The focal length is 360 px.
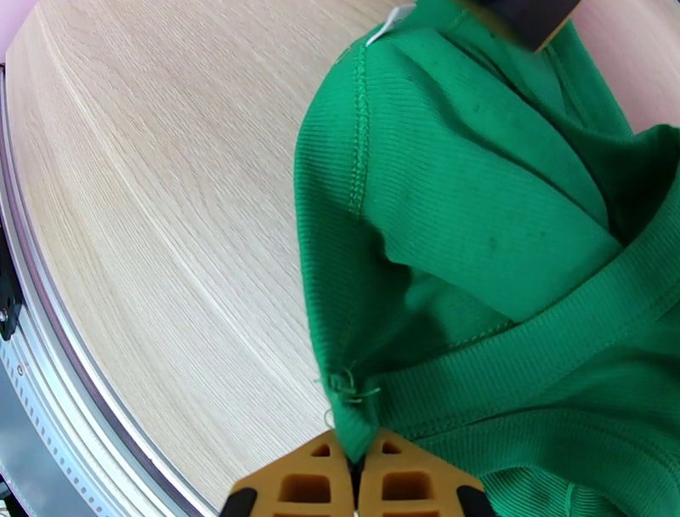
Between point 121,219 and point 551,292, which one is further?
point 121,219

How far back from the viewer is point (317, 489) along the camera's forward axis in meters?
0.070

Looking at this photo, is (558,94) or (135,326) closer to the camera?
(558,94)

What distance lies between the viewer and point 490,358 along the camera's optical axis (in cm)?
11.4

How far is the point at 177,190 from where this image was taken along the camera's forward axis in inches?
5.74

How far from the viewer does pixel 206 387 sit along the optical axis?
5.96 inches

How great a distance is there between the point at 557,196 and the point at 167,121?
0.557 ft

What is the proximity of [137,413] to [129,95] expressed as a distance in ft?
0.584

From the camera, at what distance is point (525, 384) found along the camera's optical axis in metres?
0.111

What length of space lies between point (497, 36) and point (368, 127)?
0.070 metres

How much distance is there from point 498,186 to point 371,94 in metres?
0.054

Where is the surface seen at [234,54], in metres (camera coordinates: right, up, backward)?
(-0.054, 0.098, -0.136)

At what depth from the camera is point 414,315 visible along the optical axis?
0.418ft

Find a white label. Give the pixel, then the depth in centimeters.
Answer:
(390,23), 11.5 centimeters

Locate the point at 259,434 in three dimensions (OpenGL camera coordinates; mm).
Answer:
(-42, -78, -149)

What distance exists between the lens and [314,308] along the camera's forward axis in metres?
0.115

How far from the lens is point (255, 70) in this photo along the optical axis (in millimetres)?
135
